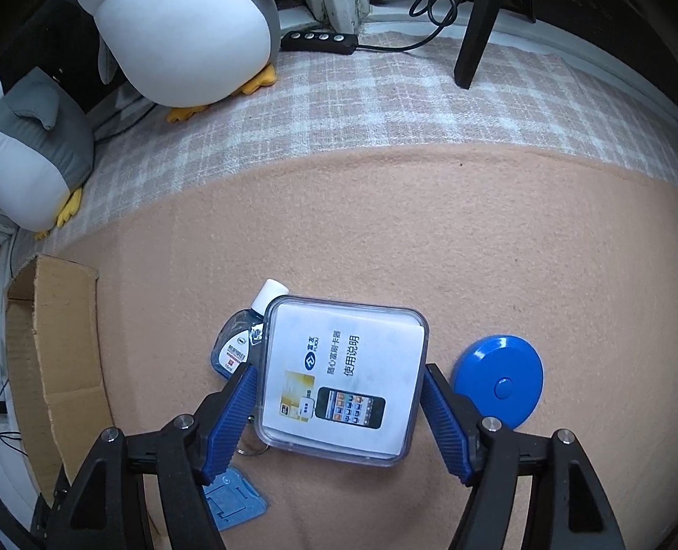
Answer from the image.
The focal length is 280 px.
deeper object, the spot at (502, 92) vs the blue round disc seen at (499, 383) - The spot at (502, 92)
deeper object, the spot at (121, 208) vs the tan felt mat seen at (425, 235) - The spot at (121, 208)
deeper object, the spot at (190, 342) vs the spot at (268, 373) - The spot at (190, 342)
